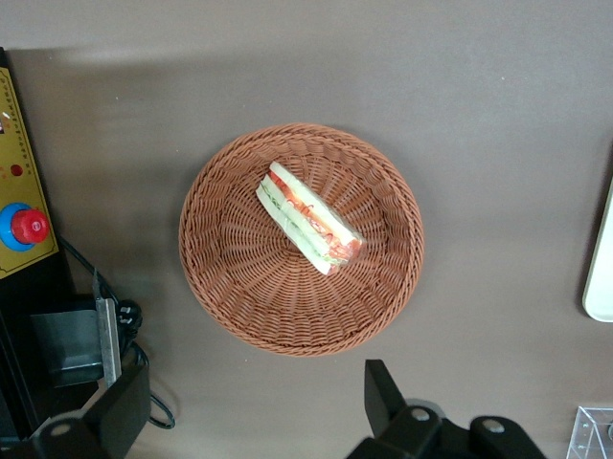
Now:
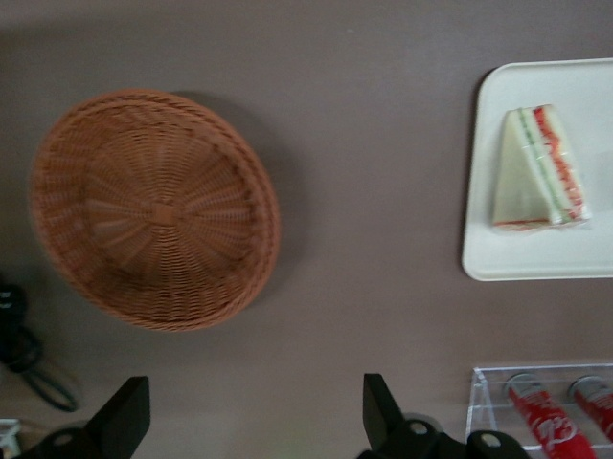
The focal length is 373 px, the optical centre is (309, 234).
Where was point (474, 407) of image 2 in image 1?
[576, 447]
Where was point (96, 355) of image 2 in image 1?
[200, 373]
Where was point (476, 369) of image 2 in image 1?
[581, 408]
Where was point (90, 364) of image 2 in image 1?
[193, 382]
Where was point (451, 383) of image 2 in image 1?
[553, 421]
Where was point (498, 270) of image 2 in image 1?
out of view
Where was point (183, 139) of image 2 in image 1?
[330, 170]
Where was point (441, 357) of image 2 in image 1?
[546, 393]
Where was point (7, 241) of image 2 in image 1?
[133, 257]
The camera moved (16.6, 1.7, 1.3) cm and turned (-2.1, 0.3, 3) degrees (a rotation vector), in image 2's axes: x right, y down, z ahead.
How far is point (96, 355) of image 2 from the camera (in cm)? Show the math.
Same point in image 1: (200, 373)
Lens distortion: small
Without the rotation = (200, 373) rotated by (2.1, -0.3, -3) degrees = (206, 363)
Shift in x = 206 - 96 = 110 px
Pixels from centre = 206 - 309 = -103 px
Depth = (focal length · move right - pixels from centre · move ahead) / shift = (373 · 16.6 - (-103) · 1.3) / 110 = (6191.8 - (-133.9)) / 110 = 6325.7 / 110 = 57.5 cm
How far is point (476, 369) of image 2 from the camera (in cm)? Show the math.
Same point in image 1: (581, 408)
Lens distortion: small
Without the rotation = (581, 408) rotated by (2.1, -0.3, -3) degrees = (582, 377)
Shift in x = 582 - 476 = 106 px
Pixels from centre = 582 - 309 = 273 px
Depth = (focal length · move right - pixels from centre · move ahead) / shift = (373 · 16.6 - 273 · 1.3) / 106 = (6191.8 - 354.9) / 106 = 5836.9 / 106 = 55.1 cm
